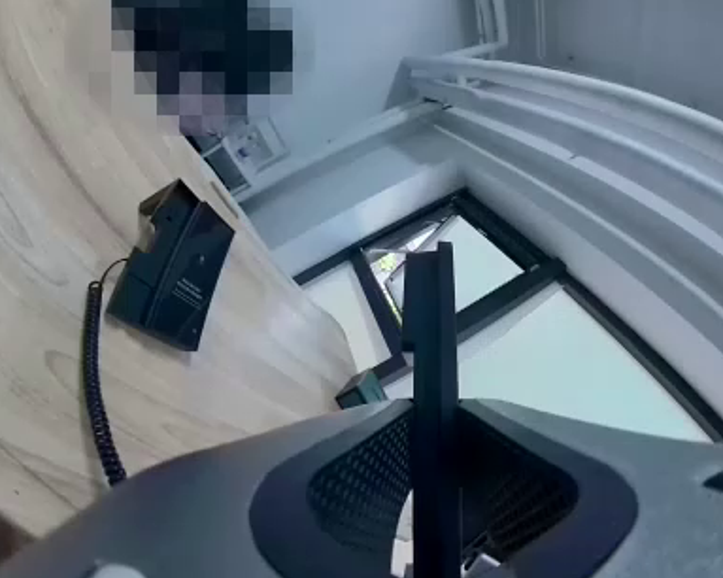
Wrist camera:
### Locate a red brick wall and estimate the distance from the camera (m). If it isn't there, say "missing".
missing

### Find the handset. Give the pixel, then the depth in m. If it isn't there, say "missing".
(176, 271), 0.351 m

